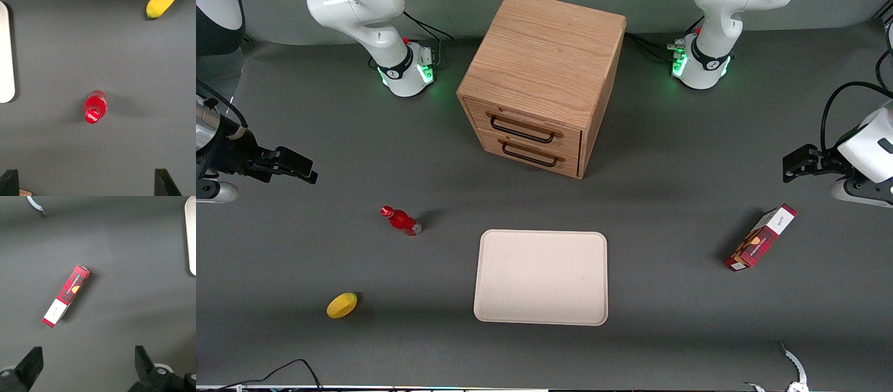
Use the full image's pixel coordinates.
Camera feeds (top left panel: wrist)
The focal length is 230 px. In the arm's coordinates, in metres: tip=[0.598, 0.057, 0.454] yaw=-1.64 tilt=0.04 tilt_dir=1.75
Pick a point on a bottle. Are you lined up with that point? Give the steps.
Bottle: at (96, 106)
Where the gripper would land: (102, 89)
Gap right in the image ≈ -0.009 m
Gap up in the image ≈ -0.015 m
Image right, in the arm's axes = (cos(yaw), sin(yaw)) = (cos(-1.64), sin(-1.64)) = (-0.069, -0.998)
Image up, in the arm's axes = (-sin(yaw), cos(yaw)) = (0.998, -0.069)
Move = gap right * image right + gap up * image up = -0.009 * (-0.069, -0.998) + (-0.015) * (0.998, -0.069) = (-0.014, 0.010) m
Target = tip + move = (0.598, 0.057) + (-0.014, 0.010) = (0.584, 0.067) m
Distance to move = sqrt((-0.014)^2 + 0.010^2) = 0.017 m
Lined up (within 0.02 m)? 0.017 < 0.02, so yes
